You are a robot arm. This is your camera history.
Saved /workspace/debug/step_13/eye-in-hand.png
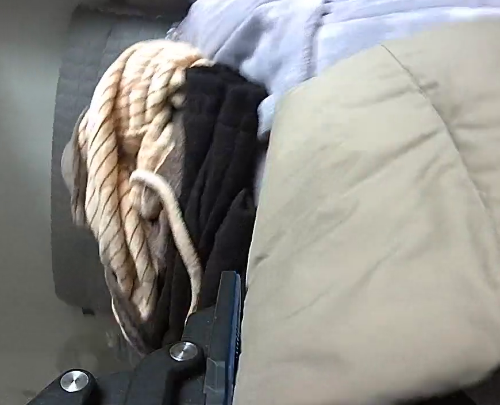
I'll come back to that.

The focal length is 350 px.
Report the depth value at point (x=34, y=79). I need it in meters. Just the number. 1.32
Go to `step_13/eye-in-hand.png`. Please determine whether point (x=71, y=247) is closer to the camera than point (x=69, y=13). No
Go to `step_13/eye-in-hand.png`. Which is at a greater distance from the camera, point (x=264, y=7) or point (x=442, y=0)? point (x=264, y=7)
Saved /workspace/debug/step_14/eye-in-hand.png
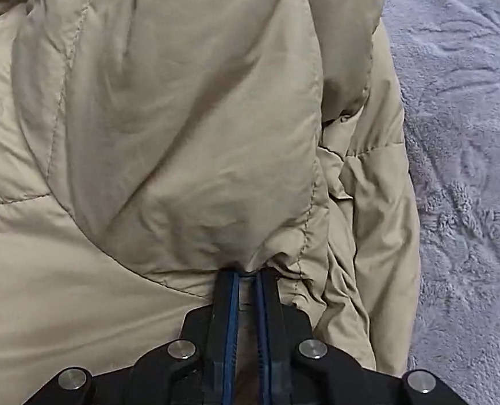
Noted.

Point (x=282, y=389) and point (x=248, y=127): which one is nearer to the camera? point (x=282, y=389)
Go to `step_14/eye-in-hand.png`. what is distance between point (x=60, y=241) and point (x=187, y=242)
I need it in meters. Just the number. 0.05
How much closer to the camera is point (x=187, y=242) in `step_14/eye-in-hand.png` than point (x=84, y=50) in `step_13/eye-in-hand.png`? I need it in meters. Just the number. 1.20
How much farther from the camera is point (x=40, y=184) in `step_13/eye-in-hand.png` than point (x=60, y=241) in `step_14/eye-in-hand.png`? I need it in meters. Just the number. 1.44
